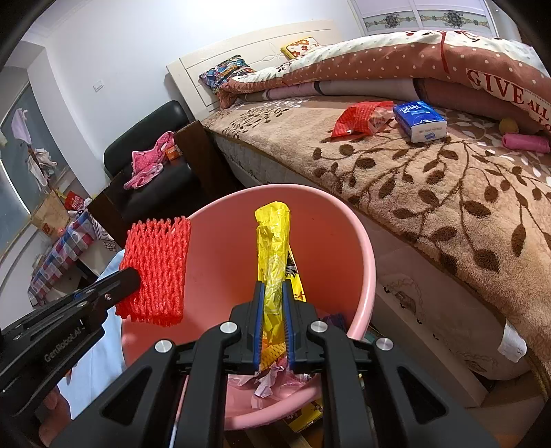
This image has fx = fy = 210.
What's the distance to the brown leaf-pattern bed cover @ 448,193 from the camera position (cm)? 14.5
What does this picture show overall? A gripper with black arms holds a yellow wrapper in front of a pink bucket, beside a bed with a leaf-patterned cover and a black chair in a bedroom.
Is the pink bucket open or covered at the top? open
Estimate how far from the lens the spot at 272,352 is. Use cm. 25.5
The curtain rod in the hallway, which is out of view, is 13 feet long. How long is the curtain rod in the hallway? 13 feet
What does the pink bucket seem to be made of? plastic
